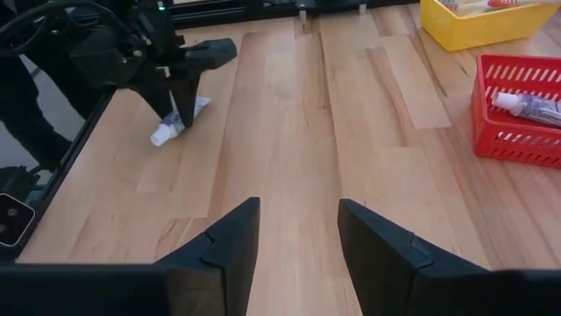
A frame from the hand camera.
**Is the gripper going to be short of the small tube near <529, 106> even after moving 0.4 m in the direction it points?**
No

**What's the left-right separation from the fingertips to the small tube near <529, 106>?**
From here, 0.261 m to the right.

